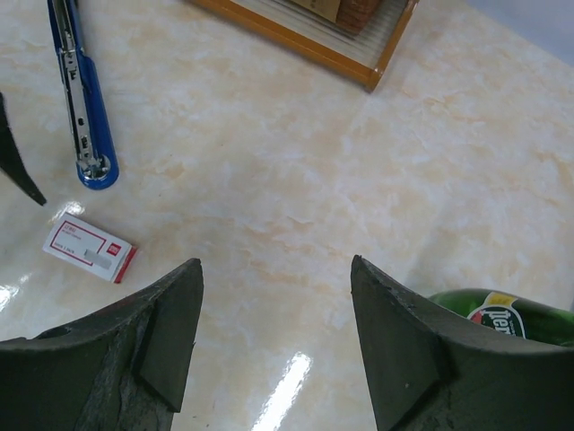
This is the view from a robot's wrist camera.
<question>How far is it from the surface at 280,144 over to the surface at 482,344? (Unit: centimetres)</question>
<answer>33.8 cm</answer>
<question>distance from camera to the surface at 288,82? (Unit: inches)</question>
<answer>16.0 in</answer>
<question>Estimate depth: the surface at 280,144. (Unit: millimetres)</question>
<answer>384 mm</answer>
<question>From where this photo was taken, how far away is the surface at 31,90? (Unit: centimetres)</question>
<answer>36.7 cm</answer>
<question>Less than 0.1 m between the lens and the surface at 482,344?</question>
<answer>Yes</answer>
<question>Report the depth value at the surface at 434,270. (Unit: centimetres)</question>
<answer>36.4 cm</answer>
